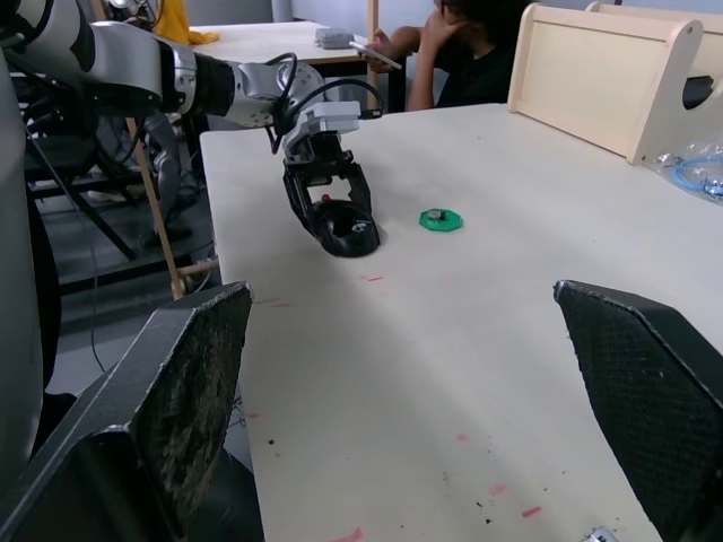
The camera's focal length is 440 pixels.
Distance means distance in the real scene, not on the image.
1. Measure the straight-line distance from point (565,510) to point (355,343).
6.6 in
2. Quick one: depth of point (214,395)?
3.0 in
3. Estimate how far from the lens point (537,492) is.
9.2 in
